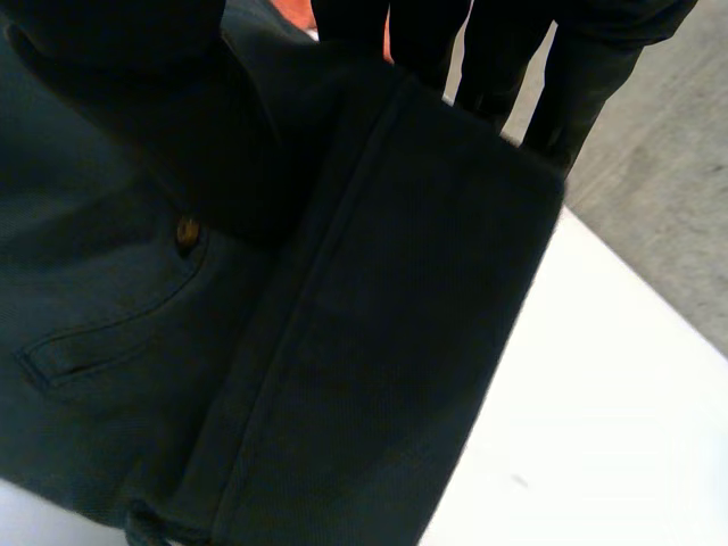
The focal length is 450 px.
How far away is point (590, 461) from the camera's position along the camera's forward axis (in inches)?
9.12

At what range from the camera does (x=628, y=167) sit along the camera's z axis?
60.7cm

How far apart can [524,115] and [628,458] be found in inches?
23.14

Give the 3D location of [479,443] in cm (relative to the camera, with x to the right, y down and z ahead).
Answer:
(5.3, 7.8, 20.0)

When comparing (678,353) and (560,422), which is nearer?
(560,422)

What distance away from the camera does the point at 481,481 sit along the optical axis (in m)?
0.184

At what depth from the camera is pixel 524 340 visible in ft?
0.946

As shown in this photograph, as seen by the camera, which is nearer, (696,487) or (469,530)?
(469,530)

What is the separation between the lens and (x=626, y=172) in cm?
60.9

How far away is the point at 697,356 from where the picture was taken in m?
0.473

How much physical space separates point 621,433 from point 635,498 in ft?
0.152

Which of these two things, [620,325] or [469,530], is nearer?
[469,530]

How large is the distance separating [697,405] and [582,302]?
121mm

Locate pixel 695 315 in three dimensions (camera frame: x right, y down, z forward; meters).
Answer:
(0.422, 0.058, 0.558)

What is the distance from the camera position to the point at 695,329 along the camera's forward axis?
0.557 m

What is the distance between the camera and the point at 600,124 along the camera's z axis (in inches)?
24.84

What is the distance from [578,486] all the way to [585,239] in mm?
436
